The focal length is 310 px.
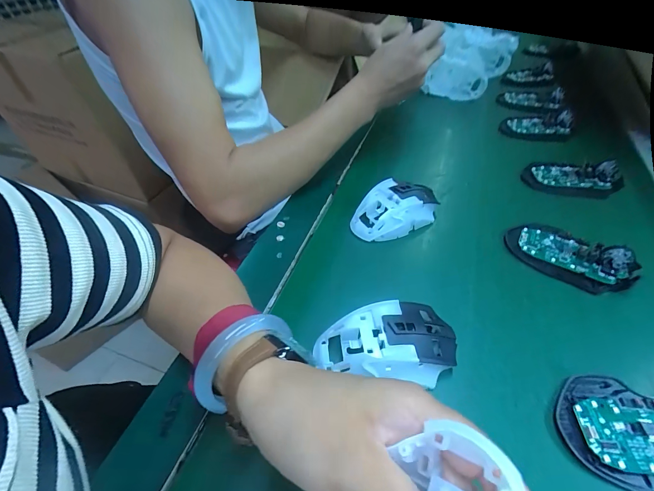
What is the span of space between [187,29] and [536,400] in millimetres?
487

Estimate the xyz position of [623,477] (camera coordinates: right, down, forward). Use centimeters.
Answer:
(19.5, 15.3, 20.6)

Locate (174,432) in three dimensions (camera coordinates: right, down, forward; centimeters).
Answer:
(-11.4, 14.0, 23.3)

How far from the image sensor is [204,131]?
0.365 meters

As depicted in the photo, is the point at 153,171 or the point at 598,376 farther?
the point at 153,171

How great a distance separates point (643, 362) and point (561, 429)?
0.104 m

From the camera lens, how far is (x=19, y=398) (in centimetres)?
14.5

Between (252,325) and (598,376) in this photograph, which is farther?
(598,376)

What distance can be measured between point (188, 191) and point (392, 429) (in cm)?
32.6

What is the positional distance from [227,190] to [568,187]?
43.7cm

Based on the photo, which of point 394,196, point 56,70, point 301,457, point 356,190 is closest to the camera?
point 301,457

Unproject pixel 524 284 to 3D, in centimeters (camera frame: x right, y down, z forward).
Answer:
(20.2, 4.0, 31.8)

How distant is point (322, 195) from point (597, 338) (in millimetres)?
320

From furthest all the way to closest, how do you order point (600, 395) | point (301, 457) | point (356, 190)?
1. point (356, 190)
2. point (600, 395)
3. point (301, 457)

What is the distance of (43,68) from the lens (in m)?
0.713

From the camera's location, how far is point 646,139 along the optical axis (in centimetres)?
46.8

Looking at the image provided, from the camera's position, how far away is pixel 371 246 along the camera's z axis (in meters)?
0.359

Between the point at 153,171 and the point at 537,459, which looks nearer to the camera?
the point at 537,459

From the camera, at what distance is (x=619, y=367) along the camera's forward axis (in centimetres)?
25.5

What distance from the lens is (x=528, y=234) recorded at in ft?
1.139

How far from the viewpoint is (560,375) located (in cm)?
25.3

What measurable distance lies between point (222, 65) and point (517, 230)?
43.9cm

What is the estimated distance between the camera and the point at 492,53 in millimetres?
653
